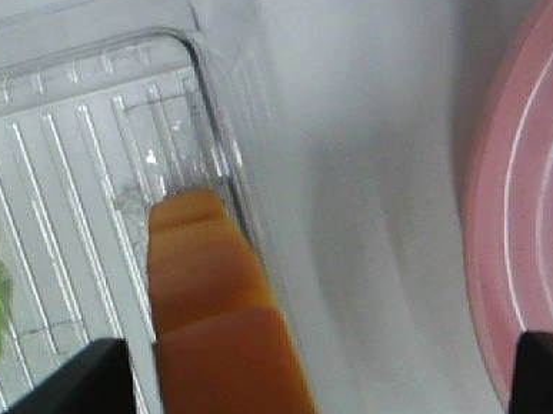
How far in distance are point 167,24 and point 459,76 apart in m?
0.085

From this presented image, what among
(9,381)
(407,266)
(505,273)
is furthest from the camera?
(9,381)

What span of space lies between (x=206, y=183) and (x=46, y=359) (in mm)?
77

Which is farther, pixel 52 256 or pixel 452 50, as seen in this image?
pixel 52 256

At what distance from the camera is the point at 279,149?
0.685 ft

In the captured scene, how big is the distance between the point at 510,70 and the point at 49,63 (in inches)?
5.15

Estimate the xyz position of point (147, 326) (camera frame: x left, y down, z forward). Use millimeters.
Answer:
(40, 37, 223)

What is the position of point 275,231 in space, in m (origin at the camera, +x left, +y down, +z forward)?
(0.000, 0.008, 0.213)

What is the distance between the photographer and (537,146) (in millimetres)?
191

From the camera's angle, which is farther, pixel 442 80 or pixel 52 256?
pixel 52 256

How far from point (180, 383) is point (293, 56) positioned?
12.9 centimetres

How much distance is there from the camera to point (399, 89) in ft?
0.663

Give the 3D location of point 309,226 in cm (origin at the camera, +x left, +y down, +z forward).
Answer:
(-1.0, 0.6, 21.2)

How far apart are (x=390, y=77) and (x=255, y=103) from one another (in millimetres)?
40

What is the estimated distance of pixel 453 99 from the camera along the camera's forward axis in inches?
7.91

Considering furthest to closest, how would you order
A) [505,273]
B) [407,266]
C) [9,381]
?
[9,381] > [407,266] > [505,273]

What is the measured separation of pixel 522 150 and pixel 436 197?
0.095ft

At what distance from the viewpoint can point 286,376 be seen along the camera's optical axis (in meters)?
0.094

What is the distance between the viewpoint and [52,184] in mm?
218

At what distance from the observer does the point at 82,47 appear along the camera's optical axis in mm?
210

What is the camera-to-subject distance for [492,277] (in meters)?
0.186

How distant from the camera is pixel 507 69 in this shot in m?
0.175

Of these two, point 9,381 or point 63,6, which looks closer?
point 63,6
